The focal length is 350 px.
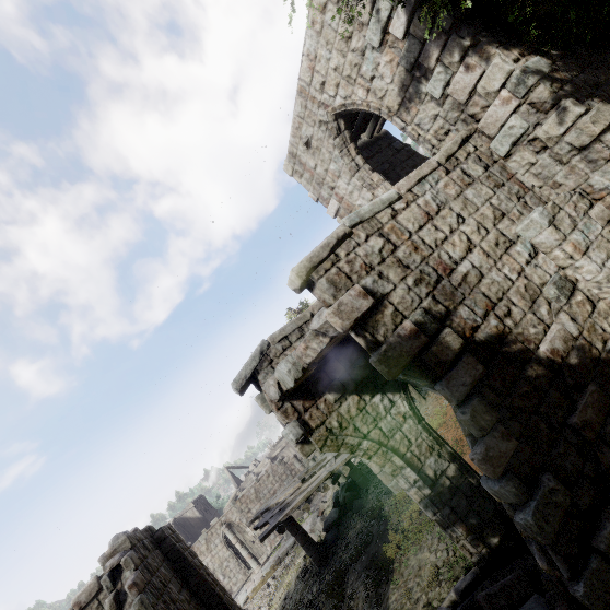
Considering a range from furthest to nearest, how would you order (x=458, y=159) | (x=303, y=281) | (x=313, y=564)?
(x=313, y=564)
(x=458, y=159)
(x=303, y=281)

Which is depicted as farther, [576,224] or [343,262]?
[576,224]

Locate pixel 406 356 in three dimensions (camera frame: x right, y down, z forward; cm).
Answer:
(132, 68, 451)

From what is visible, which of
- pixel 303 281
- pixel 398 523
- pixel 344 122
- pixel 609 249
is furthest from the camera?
pixel 398 523

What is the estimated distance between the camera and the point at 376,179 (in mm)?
9475

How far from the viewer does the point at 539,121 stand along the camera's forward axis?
19.6 feet

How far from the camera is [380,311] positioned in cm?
488

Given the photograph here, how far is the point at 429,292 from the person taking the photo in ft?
16.9

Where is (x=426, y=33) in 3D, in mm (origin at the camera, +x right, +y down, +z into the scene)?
(2092, -4640, 6046)

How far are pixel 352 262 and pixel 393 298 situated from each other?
79cm

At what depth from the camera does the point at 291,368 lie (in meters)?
6.19

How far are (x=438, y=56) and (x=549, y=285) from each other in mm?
4604

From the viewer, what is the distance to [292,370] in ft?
20.3

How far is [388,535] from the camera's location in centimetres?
1160

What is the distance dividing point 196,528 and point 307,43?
4532cm

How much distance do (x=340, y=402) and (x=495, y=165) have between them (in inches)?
221

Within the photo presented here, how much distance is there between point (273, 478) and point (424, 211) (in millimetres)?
29644

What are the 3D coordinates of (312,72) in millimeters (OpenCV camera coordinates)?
(187, -5743, 8796)

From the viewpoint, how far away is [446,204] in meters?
5.98

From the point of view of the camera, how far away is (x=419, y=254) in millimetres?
5421

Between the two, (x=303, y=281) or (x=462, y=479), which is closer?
(x=303, y=281)

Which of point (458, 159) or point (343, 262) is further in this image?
point (458, 159)

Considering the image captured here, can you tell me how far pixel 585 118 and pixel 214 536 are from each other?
3280 cm
